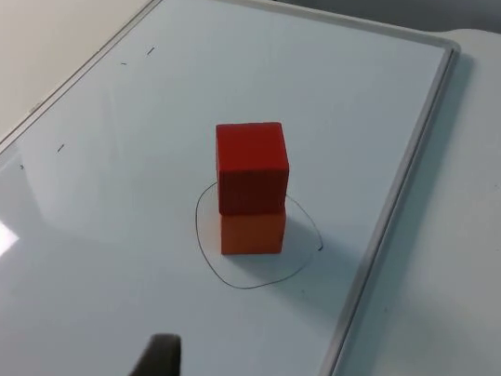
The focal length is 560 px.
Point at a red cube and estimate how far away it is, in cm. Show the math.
Pixel: (252, 160)
Opposite edges: (250, 124), (255, 214)
Size in pixels = √((255 - 250)² + (214 - 124)²) = 90 px
Real size ≈ 6.8 cm
Distance from the camera = focal length · real size / size in pixels = 560 · 6.8 / 90 = 42.3 cm
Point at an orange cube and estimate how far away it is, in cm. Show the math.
Pixel: (247, 235)
Opposite edges: (220, 233), (283, 230)
Size in pixels = √((283 - 220)² + (233 - 230)²) = 63 px
Real size ≈ 5.0 cm
Distance from the camera = focal length · real size / size in pixels = 560 · 5.0 / 63 = 44.4 cm
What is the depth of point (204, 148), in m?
0.56
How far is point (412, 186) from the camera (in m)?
0.52
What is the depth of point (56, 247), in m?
0.49
